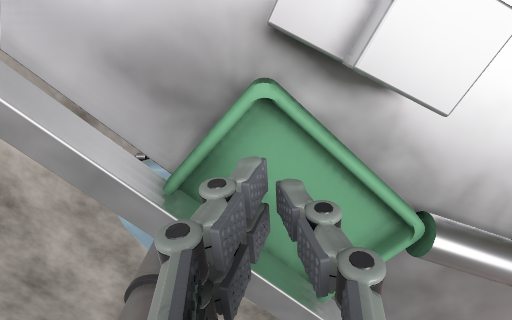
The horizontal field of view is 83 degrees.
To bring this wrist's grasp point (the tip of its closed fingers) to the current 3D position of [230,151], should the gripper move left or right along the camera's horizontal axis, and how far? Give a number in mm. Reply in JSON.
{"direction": "left", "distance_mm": 26}

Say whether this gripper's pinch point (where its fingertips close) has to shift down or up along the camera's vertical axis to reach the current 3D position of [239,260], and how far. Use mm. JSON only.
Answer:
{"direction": "down", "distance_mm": 19}

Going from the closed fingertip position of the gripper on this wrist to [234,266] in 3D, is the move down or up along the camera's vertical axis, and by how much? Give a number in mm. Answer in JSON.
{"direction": "down", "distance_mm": 20}

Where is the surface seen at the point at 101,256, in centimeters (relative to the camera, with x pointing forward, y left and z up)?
(140.9, 74.5, -46.5)

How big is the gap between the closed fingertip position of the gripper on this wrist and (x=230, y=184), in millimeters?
34

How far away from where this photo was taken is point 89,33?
180mm

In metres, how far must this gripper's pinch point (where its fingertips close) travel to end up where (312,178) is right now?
0.072

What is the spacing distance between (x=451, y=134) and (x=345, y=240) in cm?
14.1

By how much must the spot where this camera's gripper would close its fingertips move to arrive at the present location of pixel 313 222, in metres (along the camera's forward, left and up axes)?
(-0.027, -0.015, -0.004)

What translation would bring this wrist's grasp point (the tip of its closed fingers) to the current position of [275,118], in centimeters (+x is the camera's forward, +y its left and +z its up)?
(4.6, -0.5, 4.8)

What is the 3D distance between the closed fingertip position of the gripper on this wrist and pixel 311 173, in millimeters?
70

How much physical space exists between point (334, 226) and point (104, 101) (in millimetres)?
171

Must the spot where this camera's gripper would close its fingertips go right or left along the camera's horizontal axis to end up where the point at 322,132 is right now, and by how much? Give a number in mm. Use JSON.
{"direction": "right", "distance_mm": 32}

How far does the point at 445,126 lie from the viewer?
0.640 ft

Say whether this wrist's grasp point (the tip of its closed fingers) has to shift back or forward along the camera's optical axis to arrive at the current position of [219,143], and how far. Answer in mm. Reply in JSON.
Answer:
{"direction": "forward", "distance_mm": 53}

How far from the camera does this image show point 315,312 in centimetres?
22.4

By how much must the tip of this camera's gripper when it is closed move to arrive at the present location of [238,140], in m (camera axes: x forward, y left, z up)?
(0.054, 0.020, 0.034)

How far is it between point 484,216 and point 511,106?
0.087 m

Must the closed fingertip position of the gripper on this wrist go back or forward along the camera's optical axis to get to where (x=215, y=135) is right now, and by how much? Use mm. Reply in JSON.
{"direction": "forward", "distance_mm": 35}

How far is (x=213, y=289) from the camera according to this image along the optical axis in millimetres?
108
